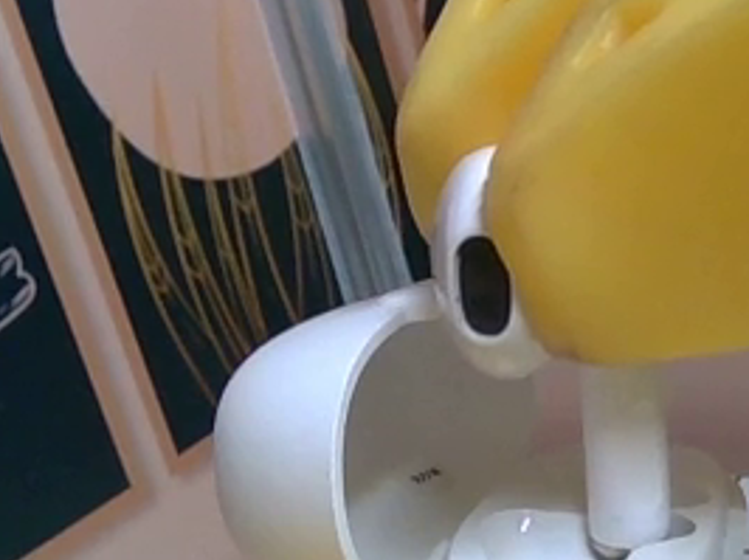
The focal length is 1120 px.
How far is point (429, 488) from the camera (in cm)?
8.9
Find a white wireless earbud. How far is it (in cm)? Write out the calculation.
Pixel: (471, 277)
Endpoints: (451, 172), (508, 379)
Size in the image = √((508 - 451)² + (379 - 172)²) = 215 px
Physical size ≈ 1.4 cm
Depth = focal length · physical size / size in the image = 1120 · 1.4 / 215 = 7.3 cm
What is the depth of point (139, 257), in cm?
74.6
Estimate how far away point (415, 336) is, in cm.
8.8
